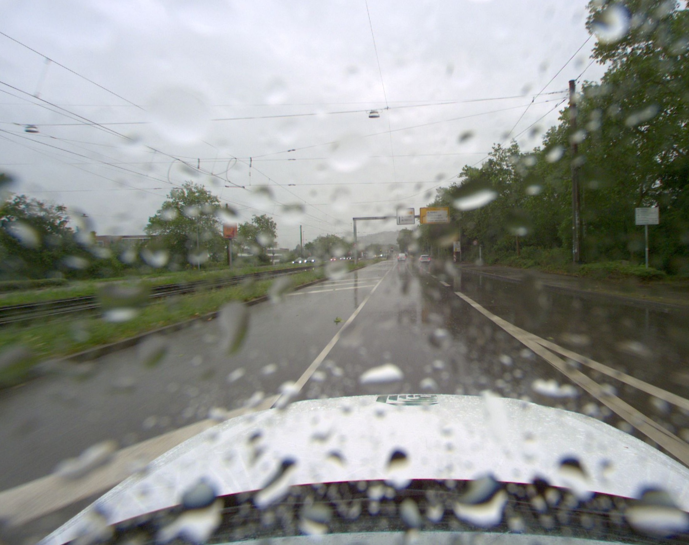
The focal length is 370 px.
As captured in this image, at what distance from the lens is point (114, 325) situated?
7.45 m

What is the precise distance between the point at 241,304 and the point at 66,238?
44450mm

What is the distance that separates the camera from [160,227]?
58.5m

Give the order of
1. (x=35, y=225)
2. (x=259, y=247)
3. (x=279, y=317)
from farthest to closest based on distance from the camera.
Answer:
(x=259, y=247) > (x=35, y=225) > (x=279, y=317)

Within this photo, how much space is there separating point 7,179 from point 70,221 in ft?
23.0

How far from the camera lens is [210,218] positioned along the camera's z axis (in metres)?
61.1

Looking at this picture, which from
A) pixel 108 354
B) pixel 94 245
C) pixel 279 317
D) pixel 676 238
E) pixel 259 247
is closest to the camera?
pixel 108 354

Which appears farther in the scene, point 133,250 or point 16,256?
point 133,250

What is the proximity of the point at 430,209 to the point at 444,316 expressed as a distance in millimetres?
13226

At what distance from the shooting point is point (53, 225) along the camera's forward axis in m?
46.0

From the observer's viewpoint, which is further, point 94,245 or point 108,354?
point 94,245

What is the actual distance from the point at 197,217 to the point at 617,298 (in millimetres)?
58078

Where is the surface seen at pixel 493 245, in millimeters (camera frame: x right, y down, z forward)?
(17440, -3105, 40707)

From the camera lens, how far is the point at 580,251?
20012mm

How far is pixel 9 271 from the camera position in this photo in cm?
4132

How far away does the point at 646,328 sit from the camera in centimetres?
656

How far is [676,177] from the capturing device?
27397 mm

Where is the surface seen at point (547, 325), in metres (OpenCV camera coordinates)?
(4.28, 1.11, 7.25)

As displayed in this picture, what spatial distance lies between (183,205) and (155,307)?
5643 centimetres

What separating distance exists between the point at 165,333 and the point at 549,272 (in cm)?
2126

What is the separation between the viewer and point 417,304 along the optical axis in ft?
149

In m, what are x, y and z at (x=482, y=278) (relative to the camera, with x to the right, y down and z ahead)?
(17.36, 0.72, 43.97)
